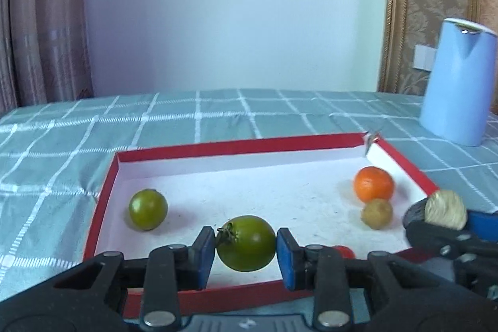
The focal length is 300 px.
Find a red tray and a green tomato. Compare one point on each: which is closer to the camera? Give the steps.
Red tray: at (104, 188), depth ≈ 24.8 cm
Green tomato: at (246, 242), depth ≈ 14.5 cm
Compare the depths: 14.5 < 24.8
Closer to the camera: green tomato
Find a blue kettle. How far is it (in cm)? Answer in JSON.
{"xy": [458, 83], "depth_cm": 42.7}
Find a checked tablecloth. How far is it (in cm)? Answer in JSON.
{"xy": [36, 156], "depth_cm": 35.2}
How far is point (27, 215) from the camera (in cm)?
24.3
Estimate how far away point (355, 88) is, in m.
1.097
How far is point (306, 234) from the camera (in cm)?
25.1
